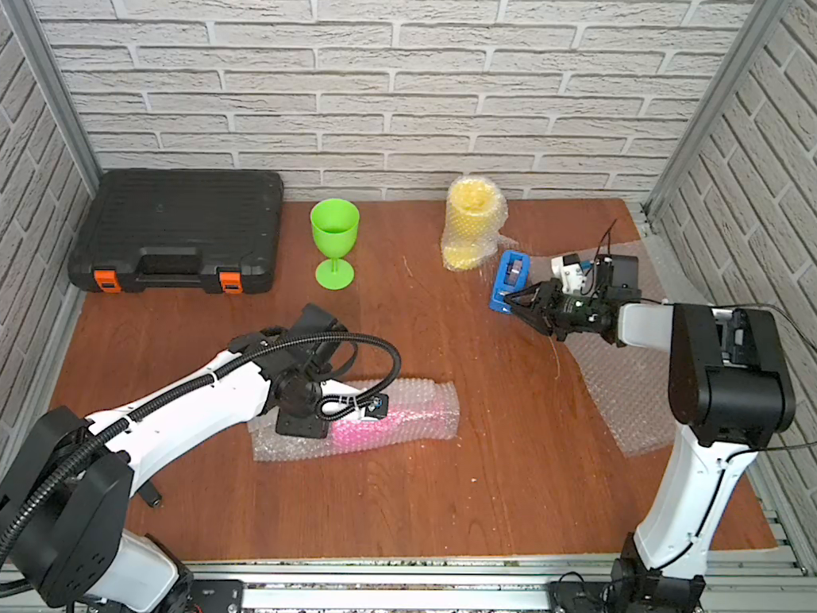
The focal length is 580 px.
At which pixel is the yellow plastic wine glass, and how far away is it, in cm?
(472, 202), 105.3 cm
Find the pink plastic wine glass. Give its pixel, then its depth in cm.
(400, 422), 82.8 cm
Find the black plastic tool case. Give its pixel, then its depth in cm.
(153, 228), 110.5 cm
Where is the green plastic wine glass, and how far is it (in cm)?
(334, 222), 103.3 cm
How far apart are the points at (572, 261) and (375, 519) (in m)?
0.529
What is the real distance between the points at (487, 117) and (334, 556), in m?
0.805
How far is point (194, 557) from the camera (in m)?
0.801
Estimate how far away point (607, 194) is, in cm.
125.4
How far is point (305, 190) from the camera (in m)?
1.246
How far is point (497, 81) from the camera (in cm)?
104.7
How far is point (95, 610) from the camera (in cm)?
75.2
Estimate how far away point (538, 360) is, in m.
0.999
